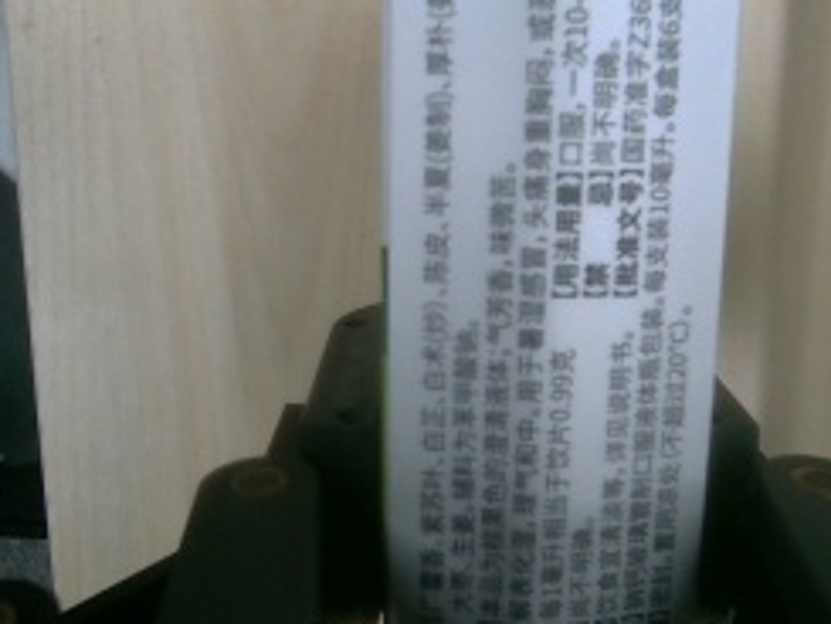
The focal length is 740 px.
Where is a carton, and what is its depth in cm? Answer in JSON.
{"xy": [557, 161], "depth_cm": 6.4}
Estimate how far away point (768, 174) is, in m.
0.184
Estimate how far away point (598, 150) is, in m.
0.064
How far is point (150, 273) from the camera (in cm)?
18.1
